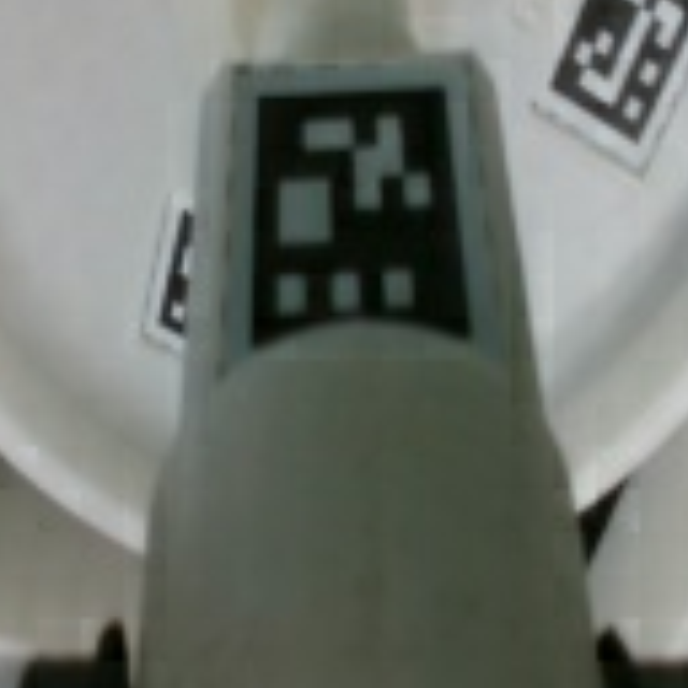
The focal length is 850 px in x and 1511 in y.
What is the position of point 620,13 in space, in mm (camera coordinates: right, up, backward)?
(51, 34, -158)

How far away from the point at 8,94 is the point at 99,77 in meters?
0.019

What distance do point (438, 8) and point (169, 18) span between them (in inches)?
2.31

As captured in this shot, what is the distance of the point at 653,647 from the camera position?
0.198 m

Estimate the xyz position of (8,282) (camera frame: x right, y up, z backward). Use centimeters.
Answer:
(-7.3, 0.8, -18.1)

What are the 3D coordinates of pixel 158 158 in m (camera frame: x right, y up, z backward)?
(-0.038, 0.021, -0.171)

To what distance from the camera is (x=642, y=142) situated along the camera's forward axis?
16.9cm

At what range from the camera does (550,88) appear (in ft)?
0.540

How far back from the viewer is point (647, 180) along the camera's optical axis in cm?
17.3

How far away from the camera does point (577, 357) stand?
190 mm

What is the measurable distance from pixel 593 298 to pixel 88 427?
114 mm

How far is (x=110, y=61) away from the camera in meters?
0.162

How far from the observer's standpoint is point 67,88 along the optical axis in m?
0.165

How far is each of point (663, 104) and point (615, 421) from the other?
0.041 m

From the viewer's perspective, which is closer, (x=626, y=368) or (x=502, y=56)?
(x=502, y=56)

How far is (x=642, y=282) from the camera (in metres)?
0.181

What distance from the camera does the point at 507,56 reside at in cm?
16.2

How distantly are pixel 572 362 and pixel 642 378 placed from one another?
1.4 cm

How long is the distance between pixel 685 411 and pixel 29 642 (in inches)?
5.87

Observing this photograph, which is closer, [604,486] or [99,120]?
[99,120]
